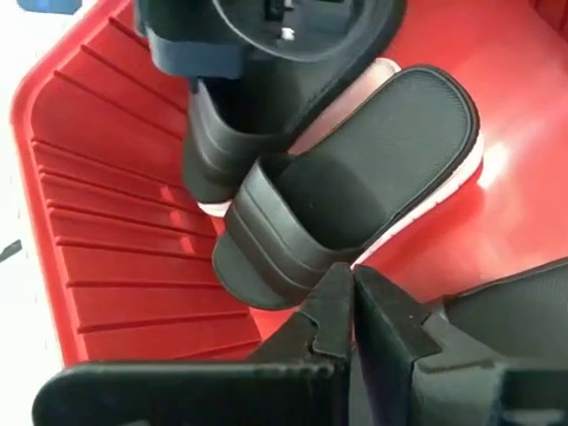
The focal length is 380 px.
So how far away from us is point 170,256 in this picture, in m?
0.351

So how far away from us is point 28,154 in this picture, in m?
0.294

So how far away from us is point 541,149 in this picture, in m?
0.306

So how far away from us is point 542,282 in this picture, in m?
0.268

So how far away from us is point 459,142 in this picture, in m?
0.249

